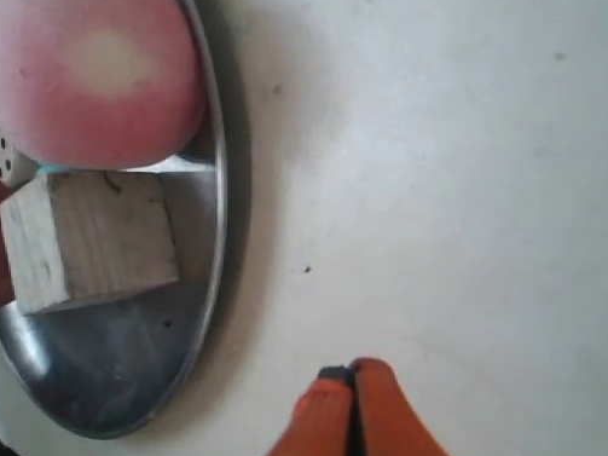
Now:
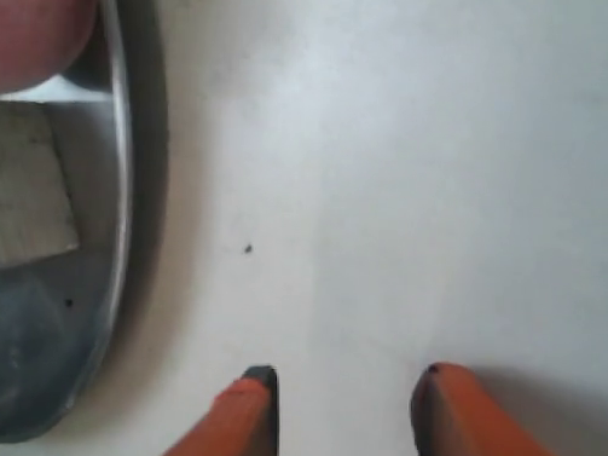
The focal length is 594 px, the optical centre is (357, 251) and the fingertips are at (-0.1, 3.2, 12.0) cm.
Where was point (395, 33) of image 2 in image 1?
[413, 112]
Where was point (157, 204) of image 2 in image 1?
[240, 242]
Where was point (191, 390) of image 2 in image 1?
[263, 387]
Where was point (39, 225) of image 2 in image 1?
[151, 263]
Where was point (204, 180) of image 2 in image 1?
[277, 222]
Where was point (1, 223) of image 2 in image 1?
[126, 260]
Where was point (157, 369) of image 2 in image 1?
[236, 371]
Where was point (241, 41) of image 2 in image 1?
[306, 122]
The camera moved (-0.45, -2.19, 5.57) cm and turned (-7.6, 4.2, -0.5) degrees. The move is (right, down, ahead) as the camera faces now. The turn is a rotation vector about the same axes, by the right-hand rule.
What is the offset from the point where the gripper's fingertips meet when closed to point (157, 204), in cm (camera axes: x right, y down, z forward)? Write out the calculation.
In image 1: (240, 242)
Lens distortion: small
With the camera's turn undone = (240, 242) rotated by (7.6, -4.2, 0.5) degrees = (193, 160)
Shift in y = 160 − 204 = -44 px
Pixels from centre = 160 − 251 = -91 px
Depth = (focal length × move down − pixels from centre × move ahead) / shift = (594 × (-2.19) − (-91) × 5.57) / (-44) = (-1300.86 − (-506.87)) / (-44) = -793.99 / (-44) = 18.0 cm
Right of the camera = (x − centre x) × depth / focal length = (157 − 357) × 18.0 / 594 = -6.1 cm
Down from the camera = (y − centre y) × depth / focal length = (204 − 251) × 18.0 / 594 = -1.4 cm
From the fingertips = (right, down, depth) − fingertips = (-6.1, -1.4, 18.0) − (-0.1, 3.2, 12.0) = (-6.0, -4.6, 6.0) cm
Would the fingertips close on that exact spot? no
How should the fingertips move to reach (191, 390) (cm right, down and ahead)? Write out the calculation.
In image 1: (263, 387)
Lens distortion: small
With the camera's turn undone = (263, 387) rotated by (7.6, -4.2, 0.5) degrees = (219, 306)
Shift in y = 306 − 390 = -84 px
Pixels from centre = 306 − 251 = 55 px
Depth = (focal length × move down − pixels from centre × move ahead) / shift = (594 × (-2.19) − 55 × 5.57) / (-84) = (-1300.86 − 306.35) / (-84) = -1607.21 / (-84) = 19.1 cm
Right of the camera = (x − centre x) × depth / focal length = (191 − 357) × 19.1 / 594 = -5.3 cm
Down from the camera = (y − centre y) × depth / focal length = (390 − 251) × 19.1 / 594 = 4.5 cm
From the fingertips = (right, down, depth) − fingertips = (-5.3, 4.5, 19.1) − (-0.1, 3.2, 12.0) = (-5.2, 1.3, 7.1) cm
Would the fingertips close on that exact spot? no
